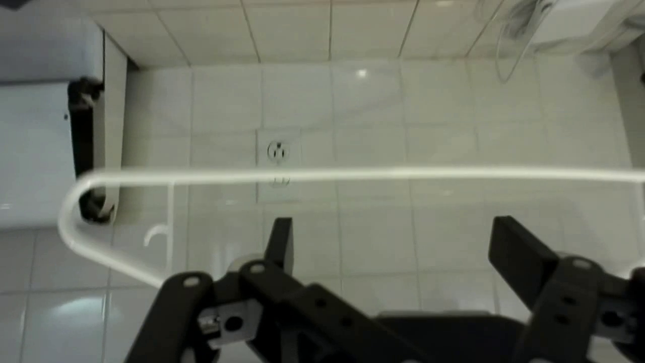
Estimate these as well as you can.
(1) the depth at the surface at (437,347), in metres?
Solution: Approx. 0.085 m.
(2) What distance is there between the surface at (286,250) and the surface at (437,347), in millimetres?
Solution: Approx. 64 mm.
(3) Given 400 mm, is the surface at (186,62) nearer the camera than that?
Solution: No.
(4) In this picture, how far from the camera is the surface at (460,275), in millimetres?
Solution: Approx. 527 mm.
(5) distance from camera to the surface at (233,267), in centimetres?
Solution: Approx. 52.2 cm.
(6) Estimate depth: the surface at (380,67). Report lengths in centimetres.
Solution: Approx. 60.4 cm.
